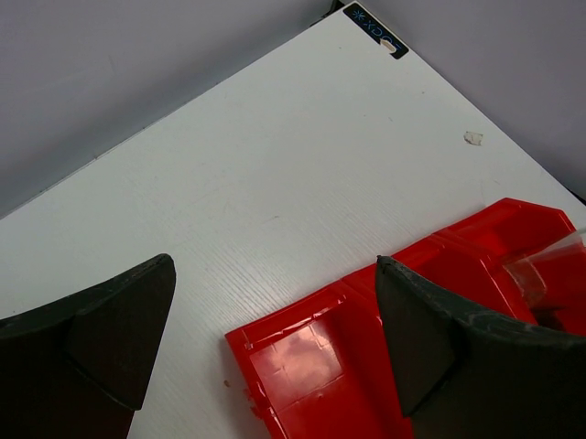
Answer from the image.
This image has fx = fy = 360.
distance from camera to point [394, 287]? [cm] ~12.1 cm
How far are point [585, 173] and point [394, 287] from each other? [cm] ~54.0 cm
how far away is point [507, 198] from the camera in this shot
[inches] ~16.7 in
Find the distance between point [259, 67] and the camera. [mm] ~448 mm
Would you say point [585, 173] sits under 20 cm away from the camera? No
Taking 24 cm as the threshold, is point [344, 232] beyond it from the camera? Yes
